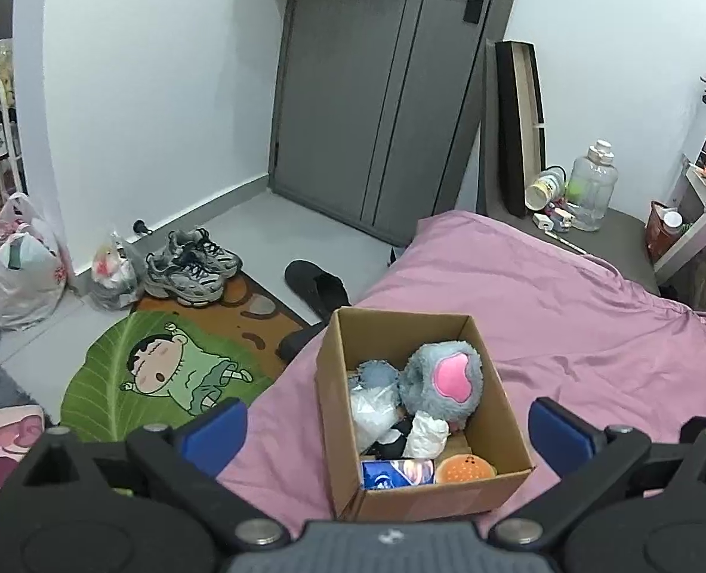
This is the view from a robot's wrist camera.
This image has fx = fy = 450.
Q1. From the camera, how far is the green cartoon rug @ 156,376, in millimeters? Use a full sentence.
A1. Measured from the camera, the green cartoon rug @ 156,376 is 1021 mm away.

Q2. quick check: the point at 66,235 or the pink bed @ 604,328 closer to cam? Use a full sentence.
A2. The point at 66,235 and the pink bed @ 604,328 differ in depth, and the closer of them is the pink bed @ 604,328.

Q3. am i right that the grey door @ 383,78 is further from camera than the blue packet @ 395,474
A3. yes

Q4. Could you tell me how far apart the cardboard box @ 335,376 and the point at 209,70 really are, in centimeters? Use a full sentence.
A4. The cardboard box @ 335,376 and the point at 209,70 sit about 126 cm from each other.

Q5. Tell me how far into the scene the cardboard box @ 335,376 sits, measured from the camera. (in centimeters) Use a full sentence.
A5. The cardboard box @ 335,376 appears at a camera distance of 42 cm.

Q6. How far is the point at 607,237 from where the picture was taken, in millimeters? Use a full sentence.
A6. The point at 607,237 has a depth from the camera of 1002 mm.

